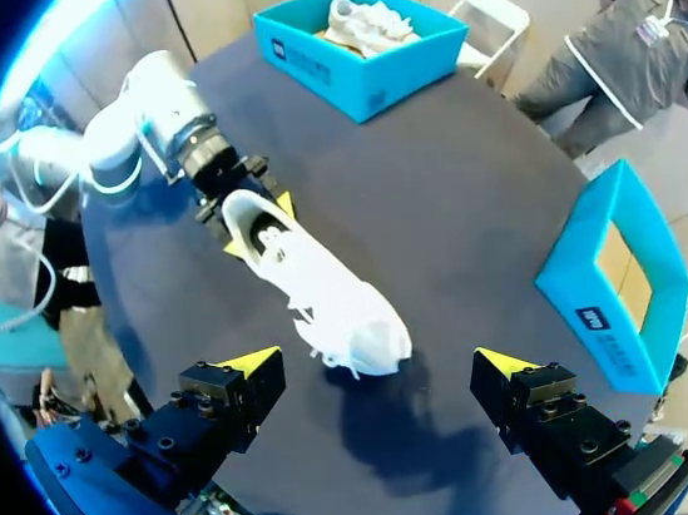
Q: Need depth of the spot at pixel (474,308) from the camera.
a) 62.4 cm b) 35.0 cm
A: b
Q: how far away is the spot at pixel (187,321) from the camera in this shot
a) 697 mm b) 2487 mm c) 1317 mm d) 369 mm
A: d
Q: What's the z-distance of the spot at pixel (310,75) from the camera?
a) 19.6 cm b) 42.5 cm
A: b
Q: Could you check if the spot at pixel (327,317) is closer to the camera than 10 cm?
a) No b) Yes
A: a
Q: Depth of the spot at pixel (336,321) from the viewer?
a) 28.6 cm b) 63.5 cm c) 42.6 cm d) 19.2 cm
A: a
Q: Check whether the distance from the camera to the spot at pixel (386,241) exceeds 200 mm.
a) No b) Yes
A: b
